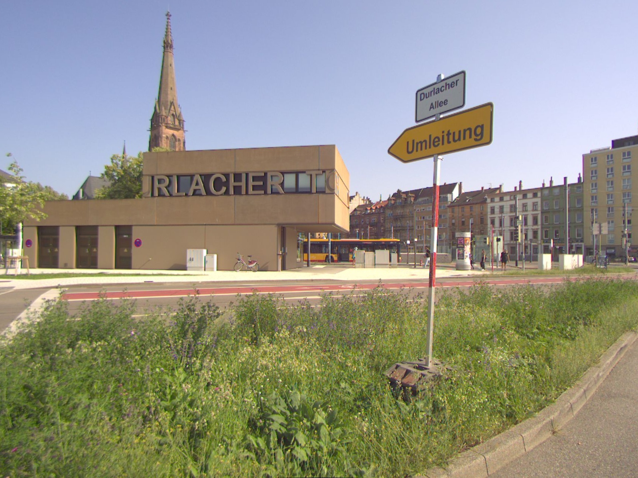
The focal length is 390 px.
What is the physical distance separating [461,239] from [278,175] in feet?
49.0

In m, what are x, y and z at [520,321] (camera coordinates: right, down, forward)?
(3.72, 1.46, 7.18)

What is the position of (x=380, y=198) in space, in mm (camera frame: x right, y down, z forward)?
(642, -408, 4103)

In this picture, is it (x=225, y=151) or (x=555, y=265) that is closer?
(x=225, y=151)

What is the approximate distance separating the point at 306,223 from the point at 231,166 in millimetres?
5921

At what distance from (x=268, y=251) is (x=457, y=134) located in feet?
70.9

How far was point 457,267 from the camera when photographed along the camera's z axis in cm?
2915

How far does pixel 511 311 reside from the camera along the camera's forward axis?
7.72 m

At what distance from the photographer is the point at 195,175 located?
25.4m

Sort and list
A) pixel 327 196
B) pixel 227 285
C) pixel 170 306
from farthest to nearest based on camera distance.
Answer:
pixel 327 196 → pixel 227 285 → pixel 170 306

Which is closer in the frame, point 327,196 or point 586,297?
point 586,297

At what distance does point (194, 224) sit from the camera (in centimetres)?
2536

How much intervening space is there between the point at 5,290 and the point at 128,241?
15.2 meters

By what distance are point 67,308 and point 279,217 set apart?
1638 centimetres

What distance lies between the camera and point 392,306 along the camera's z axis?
22.1 feet

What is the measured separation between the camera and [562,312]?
748 cm

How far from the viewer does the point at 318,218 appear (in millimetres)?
24002

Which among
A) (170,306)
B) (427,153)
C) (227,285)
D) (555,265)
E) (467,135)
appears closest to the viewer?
(467,135)

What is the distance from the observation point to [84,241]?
2706cm

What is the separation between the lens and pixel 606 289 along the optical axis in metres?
8.44

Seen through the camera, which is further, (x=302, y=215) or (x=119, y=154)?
(x=119, y=154)

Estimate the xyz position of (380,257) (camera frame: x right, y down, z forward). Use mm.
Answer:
(5012, 1410, 31900)

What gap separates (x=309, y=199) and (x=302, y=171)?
5.98 feet
